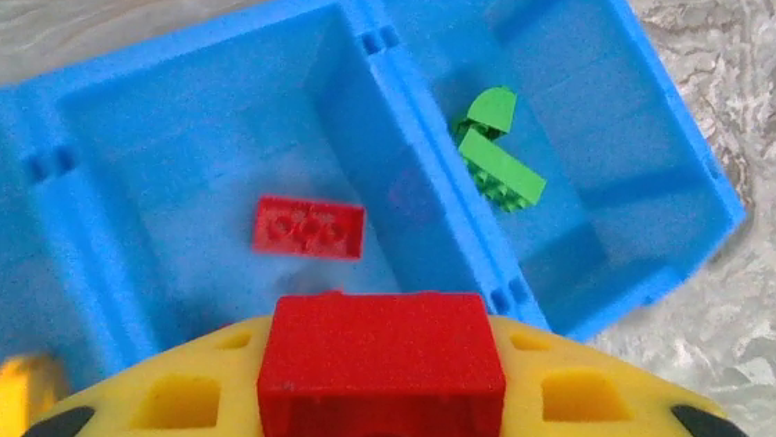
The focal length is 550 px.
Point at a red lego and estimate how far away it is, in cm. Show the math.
Pixel: (383, 387)
Opposite edges: (258, 385), (505, 385)
Size in the image = 505 − 258 = 247 px
Real size ≈ 2.8 cm
Distance from the camera = focal length × real size / size in the image = 550 × 2.8 / 247 = 6.2 cm
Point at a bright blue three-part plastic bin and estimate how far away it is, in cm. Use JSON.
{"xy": [93, 187], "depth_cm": 21.9}
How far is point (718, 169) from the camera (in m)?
0.30
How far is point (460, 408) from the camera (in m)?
0.06
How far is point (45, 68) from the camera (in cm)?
32.6
